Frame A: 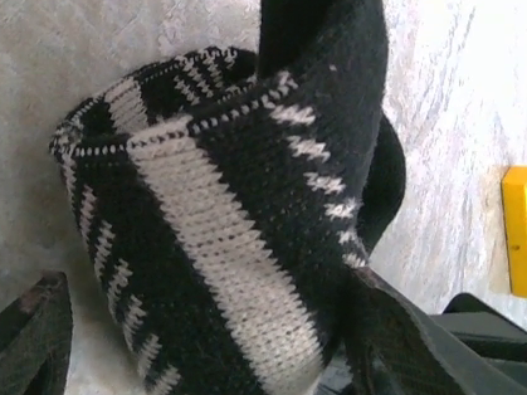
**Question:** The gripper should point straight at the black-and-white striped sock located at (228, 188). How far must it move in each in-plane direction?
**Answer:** The move is 0.3 cm to the right and 3.4 cm up.

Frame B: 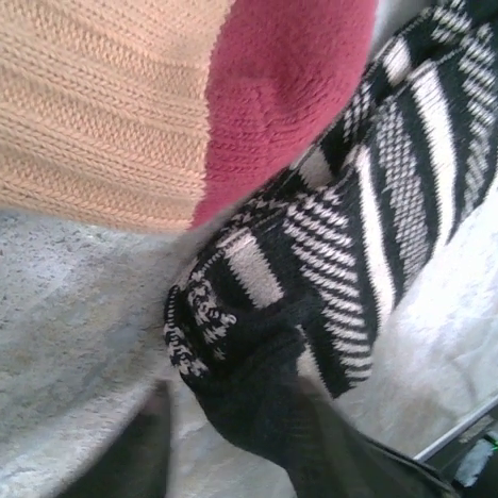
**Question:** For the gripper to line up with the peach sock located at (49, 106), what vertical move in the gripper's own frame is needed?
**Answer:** Just 6.4 cm up.

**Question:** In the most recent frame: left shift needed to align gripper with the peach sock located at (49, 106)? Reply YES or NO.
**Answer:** YES

